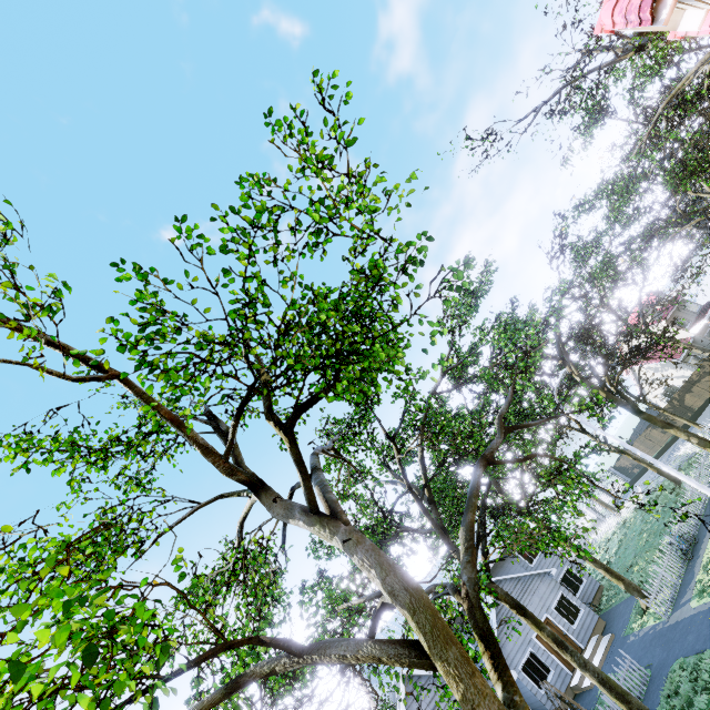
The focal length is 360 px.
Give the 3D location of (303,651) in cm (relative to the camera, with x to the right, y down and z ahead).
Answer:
(-75, 429, 514)

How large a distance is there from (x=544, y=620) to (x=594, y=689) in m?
3.88

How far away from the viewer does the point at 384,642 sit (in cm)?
464

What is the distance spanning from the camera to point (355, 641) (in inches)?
191

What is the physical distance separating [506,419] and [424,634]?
53.7ft

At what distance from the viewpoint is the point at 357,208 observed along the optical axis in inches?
263

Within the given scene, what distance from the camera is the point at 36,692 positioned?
209cm

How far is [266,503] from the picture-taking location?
6.39 meters

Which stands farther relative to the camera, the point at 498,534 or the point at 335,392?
the point at 498,534

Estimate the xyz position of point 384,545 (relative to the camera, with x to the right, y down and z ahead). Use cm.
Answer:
(125, 806, 1505)

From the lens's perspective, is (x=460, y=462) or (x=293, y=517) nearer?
(x=293, y=517)

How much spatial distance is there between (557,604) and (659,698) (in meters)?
9.57

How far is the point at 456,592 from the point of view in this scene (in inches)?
205

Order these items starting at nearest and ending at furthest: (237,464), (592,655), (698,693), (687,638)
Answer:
(237,464), (698,693), (687,638), (592,655)

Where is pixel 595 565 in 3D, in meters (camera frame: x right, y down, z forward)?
(12.58, 11.01, 18.59)

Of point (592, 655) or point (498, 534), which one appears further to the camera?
point (592, 655)

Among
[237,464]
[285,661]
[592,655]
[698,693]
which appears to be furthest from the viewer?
[592,655]

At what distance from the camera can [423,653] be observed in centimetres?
432

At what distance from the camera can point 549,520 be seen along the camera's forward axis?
35.1ft

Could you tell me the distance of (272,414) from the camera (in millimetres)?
5898

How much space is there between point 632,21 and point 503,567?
2939cm

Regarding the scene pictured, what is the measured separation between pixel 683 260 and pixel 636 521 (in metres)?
31.4

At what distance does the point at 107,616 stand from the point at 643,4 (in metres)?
9.63
